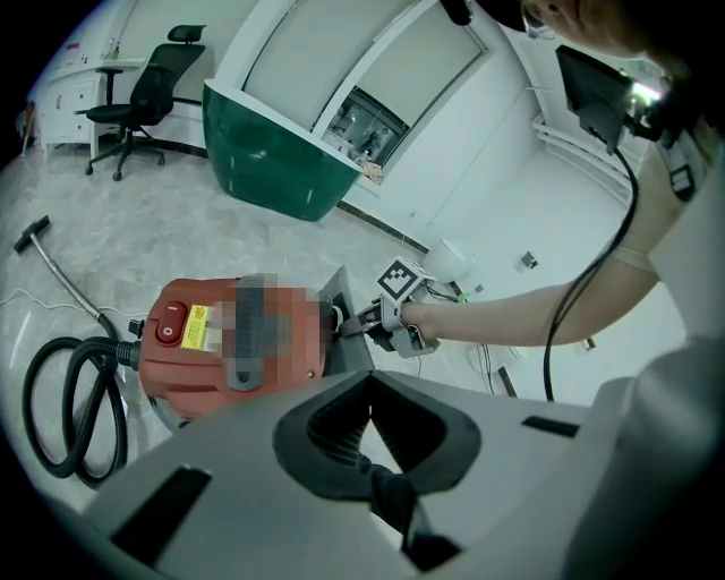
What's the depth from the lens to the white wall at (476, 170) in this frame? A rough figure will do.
1.7 m.
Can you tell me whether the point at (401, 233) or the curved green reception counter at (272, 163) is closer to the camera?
The curved green reception counter at (272, 163).
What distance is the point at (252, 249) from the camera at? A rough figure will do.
0.8 m.
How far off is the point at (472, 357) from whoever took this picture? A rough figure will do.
1.4 m.
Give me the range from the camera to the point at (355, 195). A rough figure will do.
1.7 m.
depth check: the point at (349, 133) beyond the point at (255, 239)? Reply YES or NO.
YES.
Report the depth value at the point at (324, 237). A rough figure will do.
1.3 m.
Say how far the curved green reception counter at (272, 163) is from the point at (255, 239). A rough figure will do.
0.5 m.
